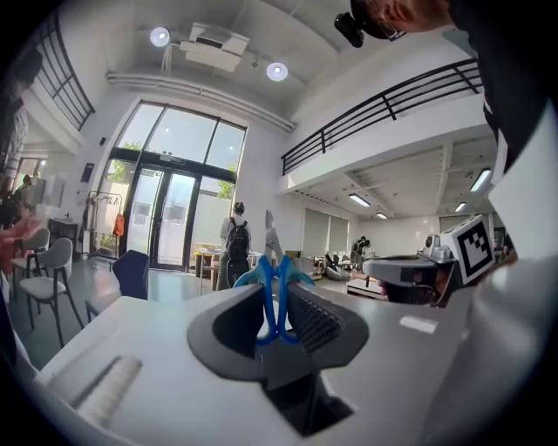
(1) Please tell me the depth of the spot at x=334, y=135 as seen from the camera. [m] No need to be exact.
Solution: Around 2.4 m.
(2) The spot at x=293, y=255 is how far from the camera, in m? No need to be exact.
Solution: Around 4.0 m.
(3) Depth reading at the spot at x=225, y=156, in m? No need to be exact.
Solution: Around 3.4 m.
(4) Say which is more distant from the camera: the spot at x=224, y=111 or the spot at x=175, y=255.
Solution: The spot at x=224, y=111.
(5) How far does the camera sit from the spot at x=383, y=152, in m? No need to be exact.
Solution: Around 1.5 m.
